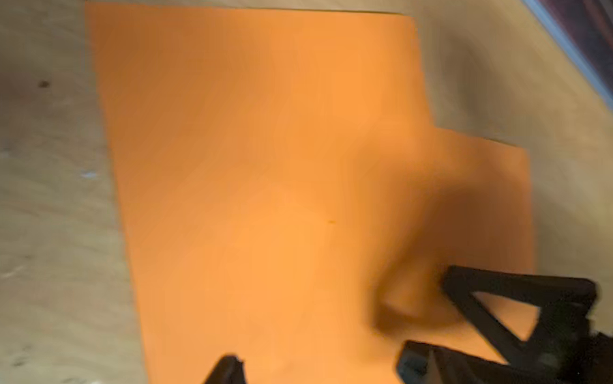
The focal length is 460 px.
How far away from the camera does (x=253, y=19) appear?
0.641 ft

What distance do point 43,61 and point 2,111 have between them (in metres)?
0.018

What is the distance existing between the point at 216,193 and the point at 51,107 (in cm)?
6.4

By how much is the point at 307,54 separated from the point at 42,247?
0.429ft

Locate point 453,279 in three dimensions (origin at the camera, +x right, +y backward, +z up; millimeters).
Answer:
(86, -274, -46)

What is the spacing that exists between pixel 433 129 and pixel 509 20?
0.496 ft

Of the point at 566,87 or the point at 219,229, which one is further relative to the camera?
the point at 566,87

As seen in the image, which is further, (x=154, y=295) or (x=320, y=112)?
(x=320, y=112)

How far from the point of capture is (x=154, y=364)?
0.169 m

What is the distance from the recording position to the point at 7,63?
5.45 inches

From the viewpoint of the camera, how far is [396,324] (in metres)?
0.252

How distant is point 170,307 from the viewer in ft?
0.565

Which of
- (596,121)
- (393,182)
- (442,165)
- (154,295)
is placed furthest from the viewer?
(596,121)

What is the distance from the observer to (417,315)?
26.5 centimetres

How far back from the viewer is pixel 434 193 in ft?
0.919

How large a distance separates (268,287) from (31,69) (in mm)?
115

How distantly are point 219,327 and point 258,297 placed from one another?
0.76 inches

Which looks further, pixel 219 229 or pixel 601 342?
pixel 601 342

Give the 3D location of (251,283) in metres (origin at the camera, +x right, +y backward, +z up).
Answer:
(-0.021, -0.194, -0.033)

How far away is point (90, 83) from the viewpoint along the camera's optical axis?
153mm

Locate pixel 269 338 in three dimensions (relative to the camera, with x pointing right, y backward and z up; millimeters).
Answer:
(-14, -200, -54)

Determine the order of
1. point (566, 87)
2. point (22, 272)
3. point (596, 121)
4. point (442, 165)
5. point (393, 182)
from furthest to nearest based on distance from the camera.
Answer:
1. point (596, 121)
2. point (566, 87)
3. point (442, 165)
4. point (393, 182)
5. point (22, 272)

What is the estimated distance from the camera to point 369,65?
24.5cm
